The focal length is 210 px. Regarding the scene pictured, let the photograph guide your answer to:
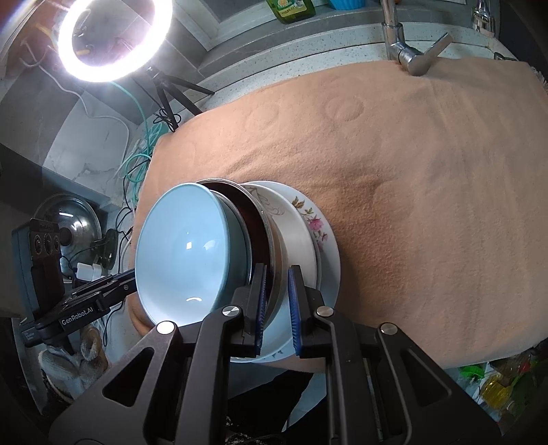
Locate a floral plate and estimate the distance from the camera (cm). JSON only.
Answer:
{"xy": [322, 233], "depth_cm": 19.4}

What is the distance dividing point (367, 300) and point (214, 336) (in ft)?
0.538

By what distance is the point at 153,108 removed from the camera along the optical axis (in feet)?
1.775

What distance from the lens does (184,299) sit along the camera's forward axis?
133 millimetres

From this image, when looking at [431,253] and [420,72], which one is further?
[420,72]

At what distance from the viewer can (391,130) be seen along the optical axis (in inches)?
8.27

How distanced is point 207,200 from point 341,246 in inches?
5.41

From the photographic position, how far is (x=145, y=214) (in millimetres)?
390

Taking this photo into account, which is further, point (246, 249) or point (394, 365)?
point (246, 249)

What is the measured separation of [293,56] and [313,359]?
553mm

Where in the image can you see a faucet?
(411,58)

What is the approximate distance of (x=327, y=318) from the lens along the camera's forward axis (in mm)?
73

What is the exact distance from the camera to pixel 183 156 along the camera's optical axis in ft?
1.251

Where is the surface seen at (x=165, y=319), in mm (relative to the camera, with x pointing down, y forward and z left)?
(72, 123, 78)

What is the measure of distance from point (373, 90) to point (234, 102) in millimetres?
257

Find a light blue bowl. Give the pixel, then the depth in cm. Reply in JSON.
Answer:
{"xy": [188, 249], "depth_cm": 15.0}

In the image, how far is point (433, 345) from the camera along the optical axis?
0.132 m

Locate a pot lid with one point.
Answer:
(71,223)

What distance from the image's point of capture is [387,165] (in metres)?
0.204

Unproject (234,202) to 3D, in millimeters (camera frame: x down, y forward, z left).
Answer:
(-10, 141, 27)

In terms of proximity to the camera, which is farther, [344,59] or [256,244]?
[344,59]
